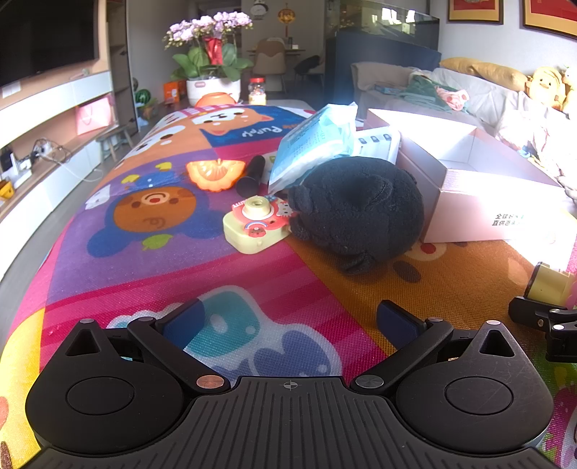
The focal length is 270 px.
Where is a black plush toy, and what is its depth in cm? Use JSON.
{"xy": [359, 207], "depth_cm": 15.2}
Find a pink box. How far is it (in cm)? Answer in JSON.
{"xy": [479, 189], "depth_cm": 17.0}
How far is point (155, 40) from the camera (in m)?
2.583
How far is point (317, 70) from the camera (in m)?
3.351
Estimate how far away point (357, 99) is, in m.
1.778
